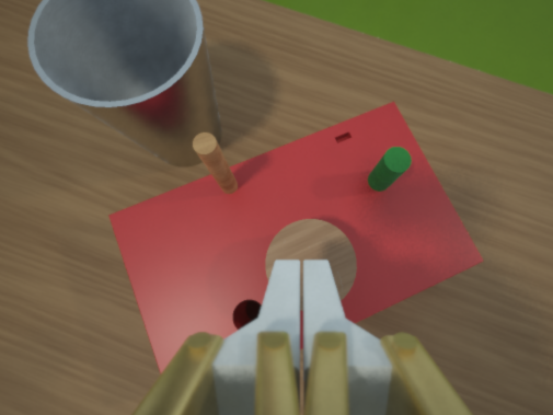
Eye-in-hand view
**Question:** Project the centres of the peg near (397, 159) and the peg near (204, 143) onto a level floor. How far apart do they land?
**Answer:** around 3.7 inches

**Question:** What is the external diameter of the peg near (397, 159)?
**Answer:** around 0.6 inches

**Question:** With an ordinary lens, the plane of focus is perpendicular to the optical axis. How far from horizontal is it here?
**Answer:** around 14 deg

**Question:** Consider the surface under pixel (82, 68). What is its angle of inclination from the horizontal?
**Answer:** around 84 deg

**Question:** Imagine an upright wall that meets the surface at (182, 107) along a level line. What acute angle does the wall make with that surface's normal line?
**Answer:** around 83 deg

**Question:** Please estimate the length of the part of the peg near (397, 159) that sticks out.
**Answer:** around 1.4 inches

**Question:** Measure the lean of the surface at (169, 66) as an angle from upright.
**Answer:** around 7 deg

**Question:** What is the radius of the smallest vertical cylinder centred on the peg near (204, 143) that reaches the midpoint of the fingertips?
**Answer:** around 2.9 inches

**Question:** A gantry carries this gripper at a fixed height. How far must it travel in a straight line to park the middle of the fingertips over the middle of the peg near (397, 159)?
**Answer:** around 3.4 inches

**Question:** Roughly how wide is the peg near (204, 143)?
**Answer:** around 0.4 inches

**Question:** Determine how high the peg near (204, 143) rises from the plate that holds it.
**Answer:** around 2.5 inches

